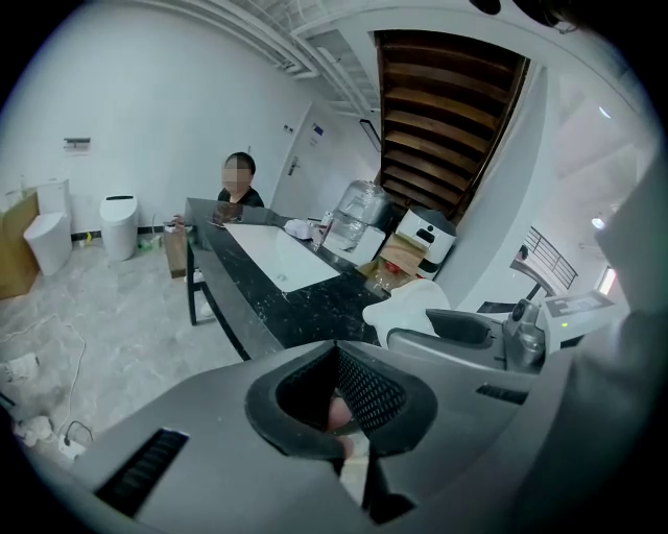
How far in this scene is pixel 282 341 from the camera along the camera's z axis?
24.4 centimetres

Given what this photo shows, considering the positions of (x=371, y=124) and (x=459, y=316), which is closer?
(x=459, y=316)

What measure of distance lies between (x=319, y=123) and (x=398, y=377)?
131.74 inches

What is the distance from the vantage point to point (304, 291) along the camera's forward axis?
0.396 meters

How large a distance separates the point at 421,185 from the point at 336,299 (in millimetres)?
2376

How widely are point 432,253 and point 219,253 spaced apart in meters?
1.472

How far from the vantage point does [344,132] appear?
107.69 inches

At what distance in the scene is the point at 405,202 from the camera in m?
2.328

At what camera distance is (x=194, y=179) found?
139.9 cm

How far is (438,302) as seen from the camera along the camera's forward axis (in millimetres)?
213

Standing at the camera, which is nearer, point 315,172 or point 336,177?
point 315,172

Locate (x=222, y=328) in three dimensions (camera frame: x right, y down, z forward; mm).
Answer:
(-535, 309, 647)

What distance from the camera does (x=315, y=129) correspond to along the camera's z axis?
226.0 centimetres

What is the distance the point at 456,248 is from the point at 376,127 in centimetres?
266.0

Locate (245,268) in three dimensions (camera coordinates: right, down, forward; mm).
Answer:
(-216, 10, 362)

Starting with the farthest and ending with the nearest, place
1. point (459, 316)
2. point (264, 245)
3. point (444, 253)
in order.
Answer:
point (444, 253), point (264, 245), point (459, 316)

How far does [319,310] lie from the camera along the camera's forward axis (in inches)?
14.10

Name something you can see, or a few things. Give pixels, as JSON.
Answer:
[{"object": "staircase", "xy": [449, 105]}, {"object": "person", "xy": [240, 183]}, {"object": "large water bottle", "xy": [360, 214]}]
